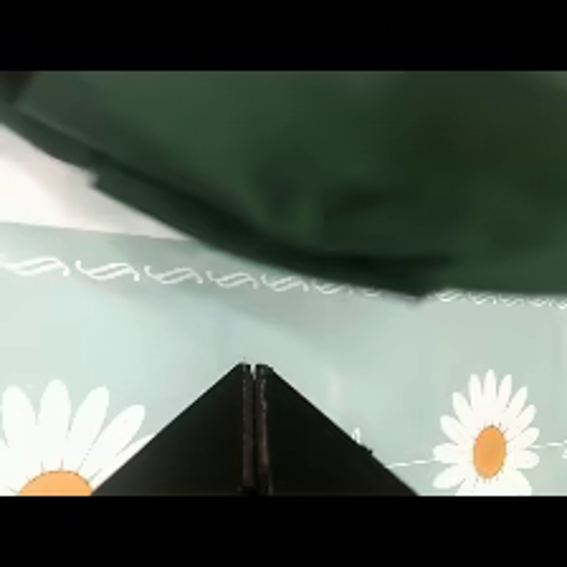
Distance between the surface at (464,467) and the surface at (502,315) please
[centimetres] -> 11.5 centimetres
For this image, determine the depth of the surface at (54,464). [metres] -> 0.278 metres
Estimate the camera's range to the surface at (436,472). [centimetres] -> 40.8 centimetres
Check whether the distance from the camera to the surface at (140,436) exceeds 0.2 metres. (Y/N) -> Y
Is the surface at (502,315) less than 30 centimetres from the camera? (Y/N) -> N
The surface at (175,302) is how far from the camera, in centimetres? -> 31.3 centimetres
